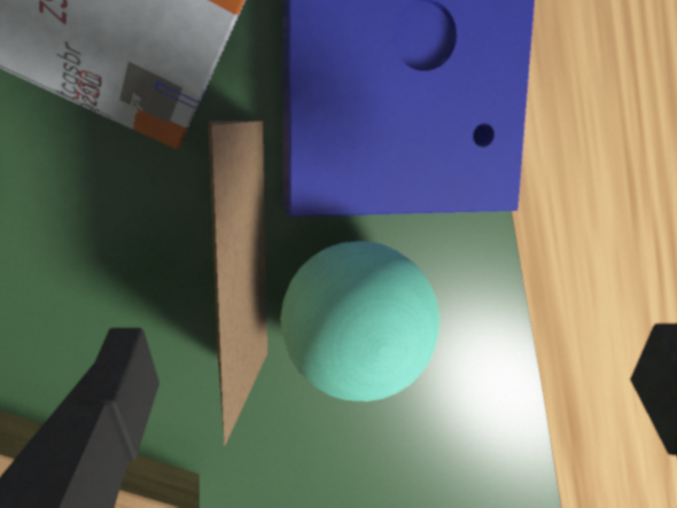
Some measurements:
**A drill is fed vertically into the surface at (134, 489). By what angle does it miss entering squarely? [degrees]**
approximately 89 degrees

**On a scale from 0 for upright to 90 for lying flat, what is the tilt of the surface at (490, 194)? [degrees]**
approximately 90 degrees

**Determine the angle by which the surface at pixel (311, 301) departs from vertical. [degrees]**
approximately 29 degrees

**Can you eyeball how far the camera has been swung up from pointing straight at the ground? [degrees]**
approximately 19 degrees

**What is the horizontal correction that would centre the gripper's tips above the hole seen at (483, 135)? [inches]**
approximately 2 inches

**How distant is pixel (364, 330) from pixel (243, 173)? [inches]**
approximately 2 inches

